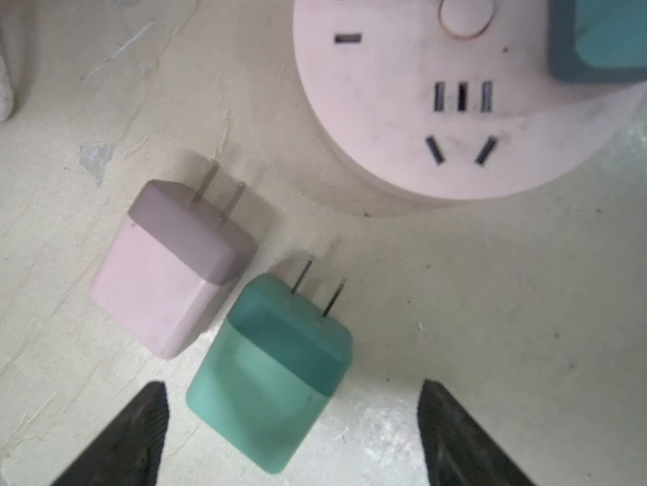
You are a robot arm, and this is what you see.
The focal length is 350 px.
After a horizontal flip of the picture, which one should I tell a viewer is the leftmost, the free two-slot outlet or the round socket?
the round socket
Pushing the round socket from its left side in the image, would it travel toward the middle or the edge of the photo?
the edge
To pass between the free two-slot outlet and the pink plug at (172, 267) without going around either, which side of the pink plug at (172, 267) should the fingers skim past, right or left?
right
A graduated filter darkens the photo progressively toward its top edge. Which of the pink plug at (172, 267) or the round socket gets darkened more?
the round socket
